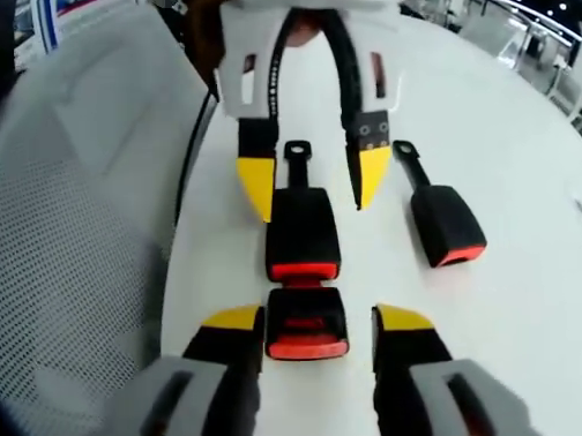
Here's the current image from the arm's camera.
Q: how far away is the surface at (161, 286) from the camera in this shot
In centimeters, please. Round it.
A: around 19 cm
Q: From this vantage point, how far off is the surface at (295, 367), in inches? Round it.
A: around 5 in
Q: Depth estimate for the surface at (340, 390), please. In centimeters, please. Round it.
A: around 13 cm
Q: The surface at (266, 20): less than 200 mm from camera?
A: yes
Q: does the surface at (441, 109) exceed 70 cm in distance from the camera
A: no
